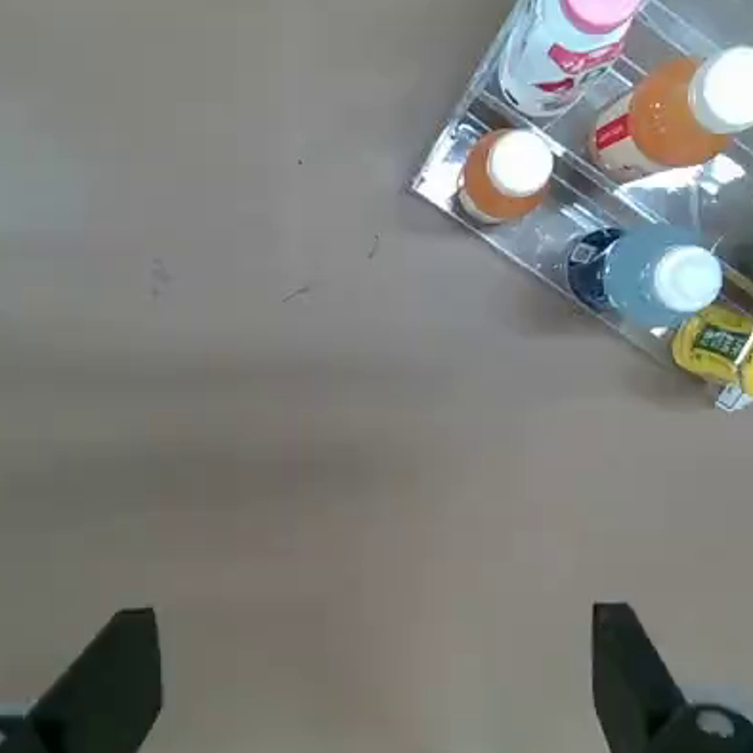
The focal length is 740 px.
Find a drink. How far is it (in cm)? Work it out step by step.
Position in the image: (677, 119)
Endpoints: (654, 73), (716, 153)
Size in the image = sqrt((716 - 654)^2 + (153 - 73)^2) = 101 px
Actual size ≈ 5.8 cm
Distance = focal length * actual size / size in the image = 740 * 5.8 / 101 = 42.5 cm
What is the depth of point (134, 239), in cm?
65.8
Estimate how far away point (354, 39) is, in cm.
63.6
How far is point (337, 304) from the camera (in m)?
0.667
